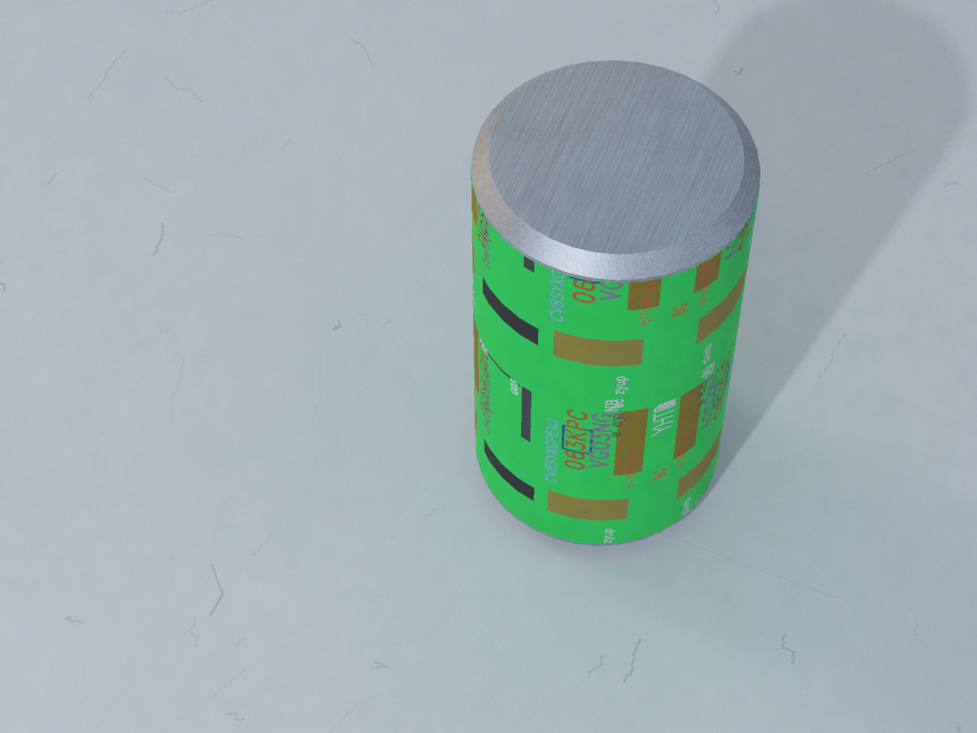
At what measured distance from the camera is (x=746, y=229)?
1.577ft

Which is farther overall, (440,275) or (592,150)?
(440,275)

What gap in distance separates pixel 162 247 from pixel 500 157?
17.3 centimetres

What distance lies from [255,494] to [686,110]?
0.166 metres

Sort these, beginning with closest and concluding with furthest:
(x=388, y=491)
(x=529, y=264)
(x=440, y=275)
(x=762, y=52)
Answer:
(x=529, y=264) < (x=388, y=491) < (x=440, y=275) < (x=762, y=52)

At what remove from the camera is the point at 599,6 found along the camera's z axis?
68.0 centimetres

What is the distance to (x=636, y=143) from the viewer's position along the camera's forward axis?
0.485 meters

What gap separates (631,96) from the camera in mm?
493

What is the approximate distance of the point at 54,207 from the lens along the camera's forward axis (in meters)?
0.633

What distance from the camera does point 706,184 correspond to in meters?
0.478

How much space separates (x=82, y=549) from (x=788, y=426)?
0.194 m

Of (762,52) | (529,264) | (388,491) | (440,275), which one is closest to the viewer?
(529,264)

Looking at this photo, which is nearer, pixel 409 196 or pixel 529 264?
pixel 529 264

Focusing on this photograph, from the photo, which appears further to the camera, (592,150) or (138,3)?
(138,3)

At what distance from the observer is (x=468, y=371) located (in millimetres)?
598

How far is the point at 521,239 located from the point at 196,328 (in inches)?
6.43

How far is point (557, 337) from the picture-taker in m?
0.489

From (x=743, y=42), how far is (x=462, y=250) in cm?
12.1

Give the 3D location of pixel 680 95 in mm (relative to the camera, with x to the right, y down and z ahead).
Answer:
(45, -63, 493)

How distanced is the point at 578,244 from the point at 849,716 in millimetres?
151

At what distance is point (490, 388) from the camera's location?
53.0cm

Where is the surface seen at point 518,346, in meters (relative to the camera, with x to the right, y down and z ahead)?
(0.007, -0.005, 0.502)

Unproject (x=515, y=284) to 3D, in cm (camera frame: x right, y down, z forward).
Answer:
(0.6, -1.9, 48.4)
